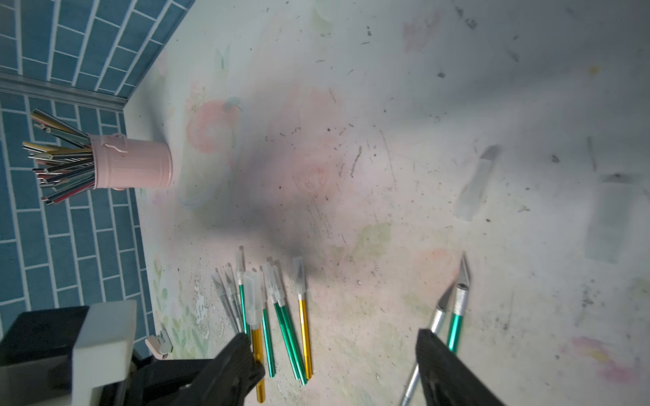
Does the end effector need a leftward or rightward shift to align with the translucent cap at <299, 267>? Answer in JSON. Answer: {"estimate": "left"}
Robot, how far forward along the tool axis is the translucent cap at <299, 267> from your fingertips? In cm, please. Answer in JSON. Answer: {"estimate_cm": 15.3}
